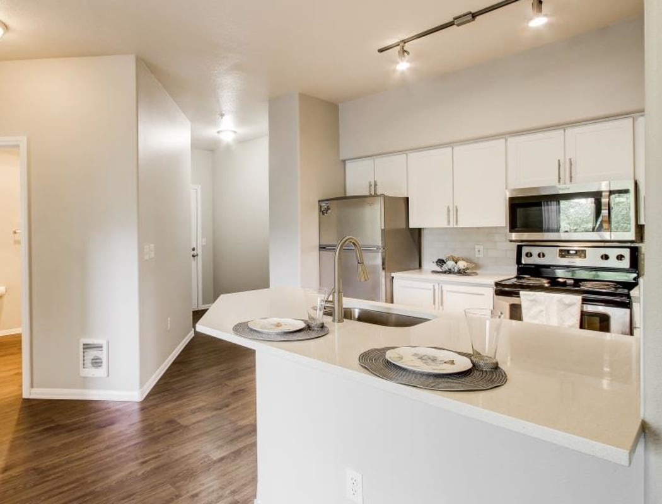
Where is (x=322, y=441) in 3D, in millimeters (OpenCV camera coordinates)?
(-33, 735, 1584)

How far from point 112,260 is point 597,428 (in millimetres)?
3299

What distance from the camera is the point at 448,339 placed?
1.43 m

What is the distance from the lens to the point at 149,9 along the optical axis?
2.52 metres

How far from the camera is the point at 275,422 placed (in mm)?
1798

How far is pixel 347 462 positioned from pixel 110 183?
9.13 feet

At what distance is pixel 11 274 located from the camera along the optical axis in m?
5.25

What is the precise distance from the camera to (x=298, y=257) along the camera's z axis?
4.04 m

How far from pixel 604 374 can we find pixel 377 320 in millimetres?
1103

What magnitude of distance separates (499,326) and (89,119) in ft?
11.0

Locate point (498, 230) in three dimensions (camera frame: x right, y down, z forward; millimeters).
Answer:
(1533, -193, 3736)

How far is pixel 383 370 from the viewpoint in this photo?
1092mm

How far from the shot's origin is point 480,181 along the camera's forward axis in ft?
11.6

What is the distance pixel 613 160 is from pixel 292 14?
240cm

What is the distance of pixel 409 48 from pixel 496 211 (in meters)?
1.49

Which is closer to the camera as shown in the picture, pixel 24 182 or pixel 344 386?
pixel 344 386

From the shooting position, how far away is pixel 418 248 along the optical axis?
4.25 m

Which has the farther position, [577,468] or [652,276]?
[577,468]

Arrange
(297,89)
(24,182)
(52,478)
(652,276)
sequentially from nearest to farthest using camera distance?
(652,276), (52,478), (24,182), (297,89)

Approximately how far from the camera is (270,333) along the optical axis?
149 centimetres

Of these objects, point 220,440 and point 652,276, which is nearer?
point 652,276

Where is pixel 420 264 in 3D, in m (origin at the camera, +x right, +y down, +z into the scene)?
(0.94, 0.13, 4.27)

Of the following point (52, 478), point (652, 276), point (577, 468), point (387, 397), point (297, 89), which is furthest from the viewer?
point (297, 89)
